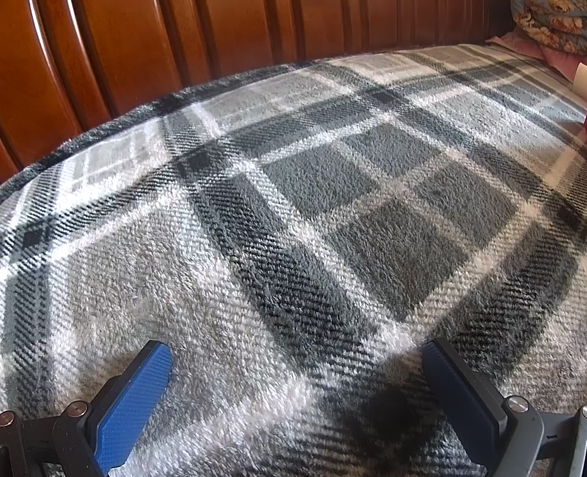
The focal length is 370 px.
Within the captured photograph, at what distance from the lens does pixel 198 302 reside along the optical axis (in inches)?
6.35

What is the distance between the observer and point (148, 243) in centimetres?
19.2

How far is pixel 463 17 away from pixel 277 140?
45.8 cm

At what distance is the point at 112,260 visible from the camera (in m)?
0.184

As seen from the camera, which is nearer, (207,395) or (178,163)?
(207,395)

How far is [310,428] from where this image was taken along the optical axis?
0.117 meters

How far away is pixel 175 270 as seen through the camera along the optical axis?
17.6 centimetres

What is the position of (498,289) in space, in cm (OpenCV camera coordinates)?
(9.8, 2.4, 15.2)

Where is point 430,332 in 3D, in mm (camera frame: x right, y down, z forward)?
(58, 39, 141)

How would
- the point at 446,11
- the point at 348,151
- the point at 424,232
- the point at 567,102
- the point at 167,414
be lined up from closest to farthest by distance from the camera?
the point at 167,414, the point at 424,232, the point at 348,151, the point at 567,102, the point at 446,11

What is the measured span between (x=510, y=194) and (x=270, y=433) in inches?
7.37

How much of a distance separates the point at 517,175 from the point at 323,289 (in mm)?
154

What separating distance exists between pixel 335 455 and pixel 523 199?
0.587ft

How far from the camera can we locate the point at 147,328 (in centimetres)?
15.3

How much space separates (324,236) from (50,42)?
0.956ft

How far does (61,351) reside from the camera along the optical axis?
14.5 centimetres

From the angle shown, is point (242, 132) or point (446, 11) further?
point (446, 11)

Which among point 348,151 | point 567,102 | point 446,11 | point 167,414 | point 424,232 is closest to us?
point 167,414

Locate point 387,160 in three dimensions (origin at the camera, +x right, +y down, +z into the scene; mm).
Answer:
(59, -50, 222)

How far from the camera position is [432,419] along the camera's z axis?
114 mm

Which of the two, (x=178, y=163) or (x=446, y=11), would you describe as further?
(x=446, y=11)

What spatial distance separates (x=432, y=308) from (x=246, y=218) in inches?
4.26

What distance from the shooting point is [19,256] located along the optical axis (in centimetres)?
19.8
